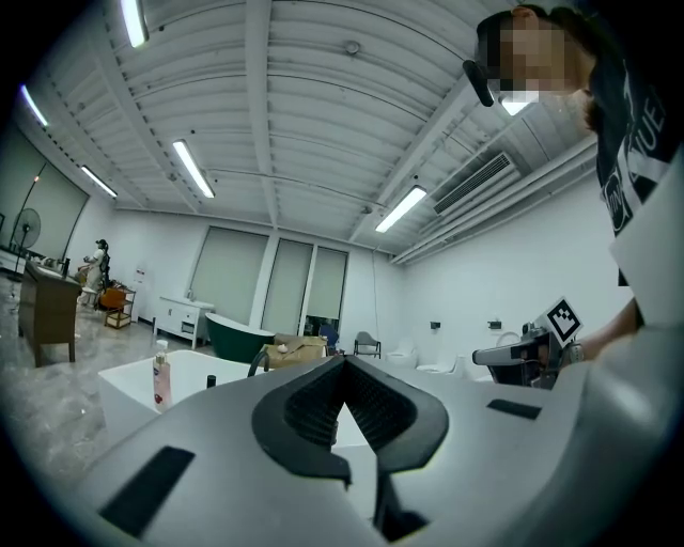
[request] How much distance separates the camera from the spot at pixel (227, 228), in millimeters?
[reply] 3292 millimeters
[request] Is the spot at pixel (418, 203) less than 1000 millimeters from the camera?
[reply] nope
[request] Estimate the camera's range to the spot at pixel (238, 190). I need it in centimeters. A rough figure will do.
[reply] 257 centimeters
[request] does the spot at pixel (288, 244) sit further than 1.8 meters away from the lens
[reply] yep
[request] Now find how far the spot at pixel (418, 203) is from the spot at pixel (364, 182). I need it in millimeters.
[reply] 968 millimeters
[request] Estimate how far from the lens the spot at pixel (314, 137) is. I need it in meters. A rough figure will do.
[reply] 1.60 meters
